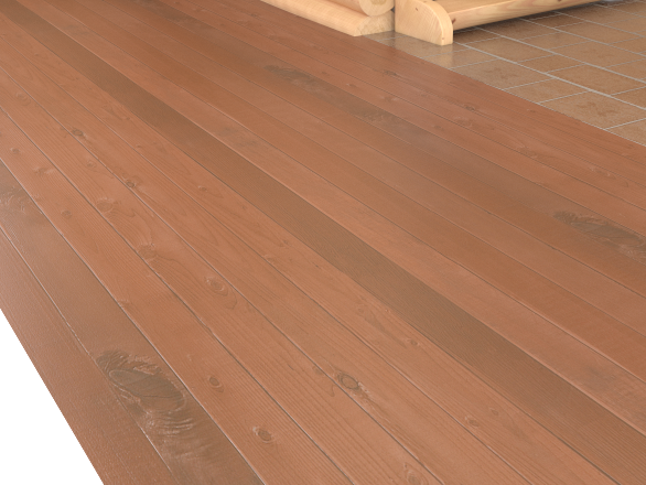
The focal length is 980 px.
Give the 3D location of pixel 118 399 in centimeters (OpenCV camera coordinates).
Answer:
(-60, 46, 298)

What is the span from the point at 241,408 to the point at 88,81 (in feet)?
11.6

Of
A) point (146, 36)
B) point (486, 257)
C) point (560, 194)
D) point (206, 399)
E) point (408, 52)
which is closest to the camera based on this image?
point (206, 399)

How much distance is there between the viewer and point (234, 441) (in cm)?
278

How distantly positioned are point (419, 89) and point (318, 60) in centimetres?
89

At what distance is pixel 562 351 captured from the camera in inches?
123

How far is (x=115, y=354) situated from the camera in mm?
3199

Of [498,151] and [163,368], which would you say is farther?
[498,151]

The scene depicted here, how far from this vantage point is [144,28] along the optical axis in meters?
7.06

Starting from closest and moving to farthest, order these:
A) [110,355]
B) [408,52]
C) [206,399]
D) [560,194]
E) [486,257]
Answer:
[206,399] → [110,355] → [486,257] → [560,194] → [408,52]

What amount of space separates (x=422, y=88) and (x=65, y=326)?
2938 mm

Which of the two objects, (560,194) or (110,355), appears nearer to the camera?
(110,355)

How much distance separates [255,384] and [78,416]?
51 cm

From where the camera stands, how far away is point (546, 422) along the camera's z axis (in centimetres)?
280

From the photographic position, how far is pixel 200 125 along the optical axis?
5150 millimetres

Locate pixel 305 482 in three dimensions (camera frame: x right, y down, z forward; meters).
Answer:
(-0.04, 0.62, 2.62)

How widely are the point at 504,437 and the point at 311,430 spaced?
0.54 metres

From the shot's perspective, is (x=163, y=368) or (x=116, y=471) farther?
(x=163, y=368)

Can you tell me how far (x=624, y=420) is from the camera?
2.79 m

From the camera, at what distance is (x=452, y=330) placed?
128 inches

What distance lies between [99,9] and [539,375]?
5663 millimetres

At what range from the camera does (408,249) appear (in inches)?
149

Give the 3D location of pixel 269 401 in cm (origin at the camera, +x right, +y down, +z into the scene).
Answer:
(-16, 47, 294)
